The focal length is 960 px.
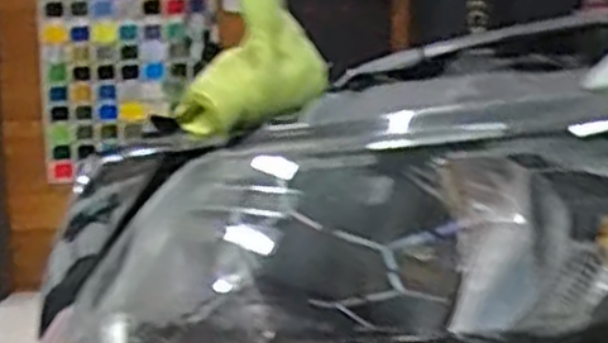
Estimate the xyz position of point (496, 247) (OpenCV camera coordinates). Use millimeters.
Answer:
(108, 43, 536)

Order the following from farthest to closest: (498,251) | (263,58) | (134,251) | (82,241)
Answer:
(82,241)
(263,58)
(134,251)
(498,251)

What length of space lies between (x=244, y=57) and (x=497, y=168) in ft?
1.130

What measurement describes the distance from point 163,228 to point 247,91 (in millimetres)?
205

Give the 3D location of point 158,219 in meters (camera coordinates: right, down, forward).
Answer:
(-0.100, 0.033, 0.658)

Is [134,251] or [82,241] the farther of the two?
[82,241]

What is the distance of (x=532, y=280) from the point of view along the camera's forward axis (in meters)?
0.535

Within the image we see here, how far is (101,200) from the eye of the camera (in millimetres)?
1022

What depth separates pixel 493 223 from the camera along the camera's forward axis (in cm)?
53.6

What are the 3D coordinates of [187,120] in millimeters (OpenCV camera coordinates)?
(-105, -46, 867)

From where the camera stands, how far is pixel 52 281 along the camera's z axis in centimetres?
104.9

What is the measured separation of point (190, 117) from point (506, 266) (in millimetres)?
416

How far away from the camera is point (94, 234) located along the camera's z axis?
41.71 inches

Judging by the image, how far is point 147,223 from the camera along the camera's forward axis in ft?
2.174

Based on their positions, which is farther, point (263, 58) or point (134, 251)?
point (263, 58)

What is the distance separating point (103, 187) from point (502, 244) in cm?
57.5

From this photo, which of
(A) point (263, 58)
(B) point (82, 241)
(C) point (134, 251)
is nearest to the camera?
(C) point (134, 251)

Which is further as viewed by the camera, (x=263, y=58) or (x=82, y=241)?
(x=82, y=241)

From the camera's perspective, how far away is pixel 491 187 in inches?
20.97

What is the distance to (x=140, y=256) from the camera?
0.670 metres

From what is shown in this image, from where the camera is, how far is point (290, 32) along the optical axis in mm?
846

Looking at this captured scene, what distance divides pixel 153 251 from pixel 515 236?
0.250 meters
